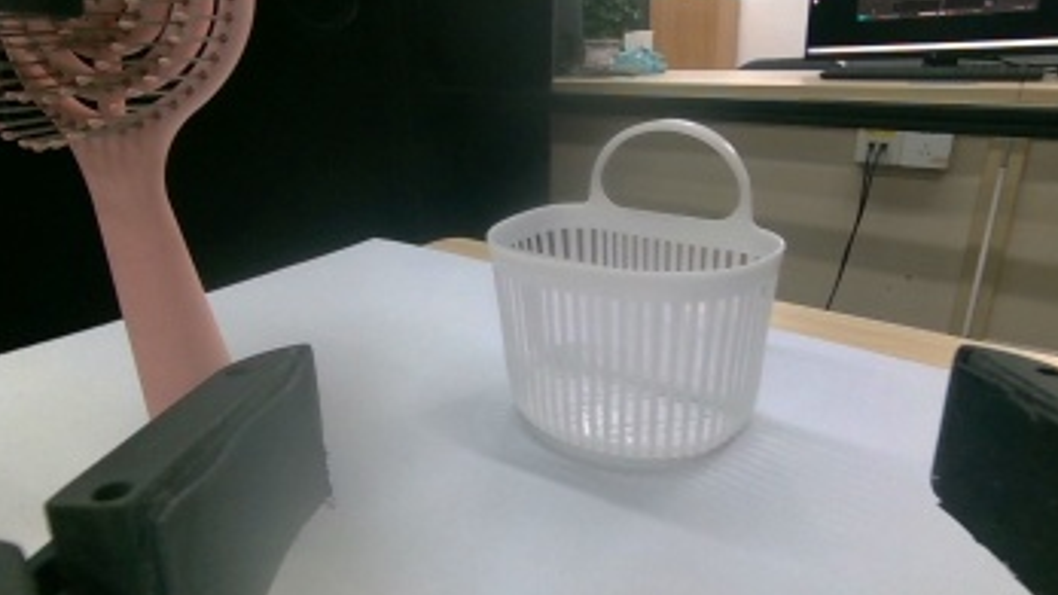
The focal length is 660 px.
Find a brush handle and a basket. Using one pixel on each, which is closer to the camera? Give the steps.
Brush handle: at (178, 346), depth ≈ 17.8 cm
Basket: at (632, 288), depth ≈ 26.2 cm
Compare the depths: 17.8 < 26.2
Closer to the camera: brush handle
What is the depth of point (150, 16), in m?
0.153
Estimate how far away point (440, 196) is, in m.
1.402
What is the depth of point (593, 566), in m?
0.247
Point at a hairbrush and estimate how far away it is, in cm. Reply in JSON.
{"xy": [89, 83], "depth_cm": 15.6}
